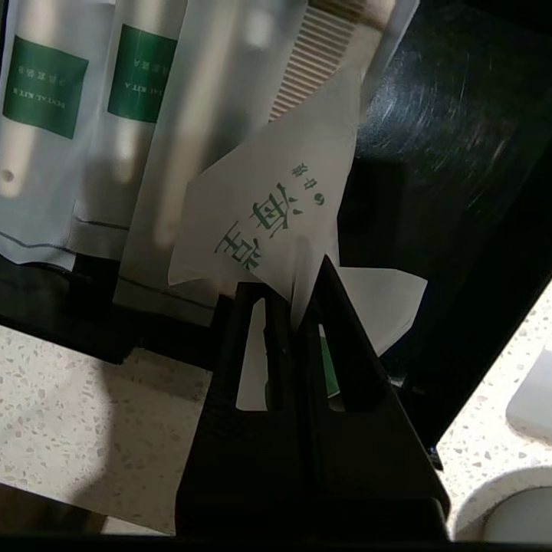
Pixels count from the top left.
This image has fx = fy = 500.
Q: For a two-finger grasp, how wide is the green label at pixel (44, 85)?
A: 2.5 centimetres.
